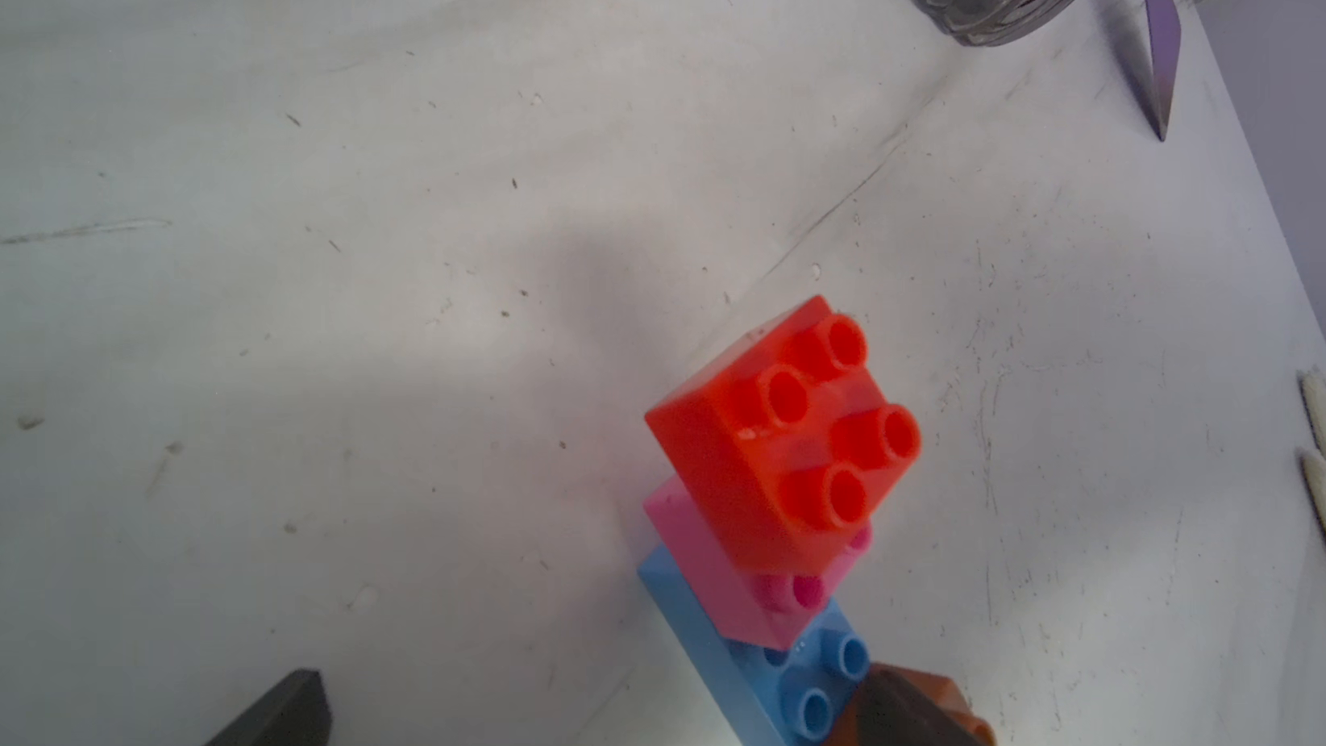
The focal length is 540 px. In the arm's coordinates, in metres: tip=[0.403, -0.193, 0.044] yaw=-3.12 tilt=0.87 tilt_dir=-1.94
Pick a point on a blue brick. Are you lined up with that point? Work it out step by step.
Blue brick: pixel (782, 695)
Spot straight below the gripper: (553, 681)
Offset right in the image ~ 0.045 m
Offset up in the image ~ -0.003 m
Image right, in the arm's axes = (cos(yaw), sin(yaw)) = (cos(-3.12), sin(-3.12)) = (-1.000, -0.022)
Image up, in the arm's axes = (-sin(yaw), cos(yaw)) = (0.022, -1.000)
Move = offset right * image right + offset up * image up = 0.045 * (-1.000, -0.022) + (-0.003) * (0.022, -1.000) = (-0.045, 0.002) m
Goal = tip + move = (0.403, -0.193) + (-0.045, 0.002) = (0.358, -0.191) m
Distance to move = sqrt((-0.045)**2 + 0.002**2) = 0.045 m
Lined up (within 0.02 m)? 0.045 >= 0.02, so no
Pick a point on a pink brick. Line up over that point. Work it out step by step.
Pink brick: pixel (760, 608)
Spot straight below the gripper: (553, 681)
Offset right in the image ~ 0.024 m
Offset up in the image ~ 0.014 m
Image right, in the arm's axes = (cos(yaw), sin(yaw)) = (cos(-3.12), sin(-3.12)) = (-1.000, -0.022)
Image up, in the arm's axes = (-sin(yaw), cos(yaw)) = (0.022, -1.000)
Move = offset right * image right + offset up * image up = 0.024 * (-1.000, -0.022) + 0.014 * (0.022, -1.000) = (-0.024, -0.015) m
Goal = tip + move = (0.403, -0.193) + (-0.024, -0.015) = (0.379, -0.208) m
Distance to move = sqrt((-0.024)**2 + (-0.015)**2) = 0.028 m
Lined up to begin with (within 0.02 m)? 0.028 >= 0.02, so no
